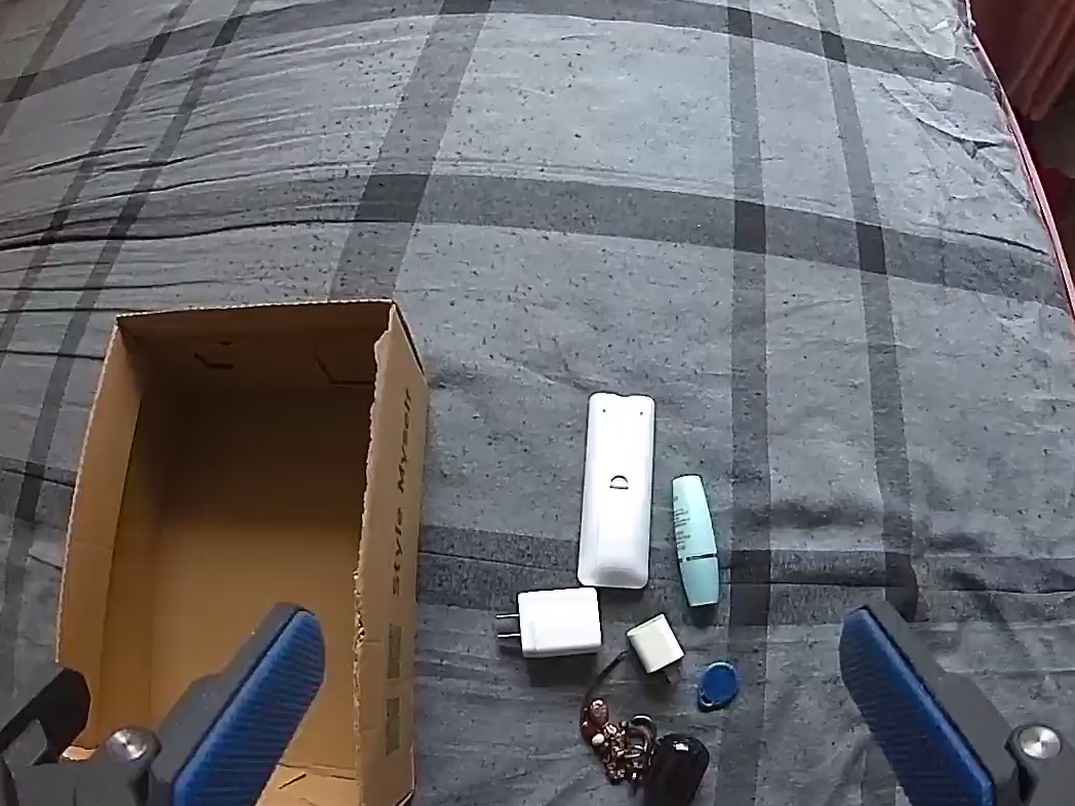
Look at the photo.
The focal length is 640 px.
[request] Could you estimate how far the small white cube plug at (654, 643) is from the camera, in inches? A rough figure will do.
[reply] approx. 15 inches
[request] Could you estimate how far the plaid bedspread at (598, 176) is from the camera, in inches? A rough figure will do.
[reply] approx. 20 inches
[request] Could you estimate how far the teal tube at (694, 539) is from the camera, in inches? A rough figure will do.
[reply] approx. 16 inches
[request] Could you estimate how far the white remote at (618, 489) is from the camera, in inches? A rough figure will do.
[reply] approx. 16 inches
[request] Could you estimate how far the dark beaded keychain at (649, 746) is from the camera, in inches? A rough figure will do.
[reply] approx. 15 inches
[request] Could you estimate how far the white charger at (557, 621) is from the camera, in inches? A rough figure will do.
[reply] approx. 15 inches
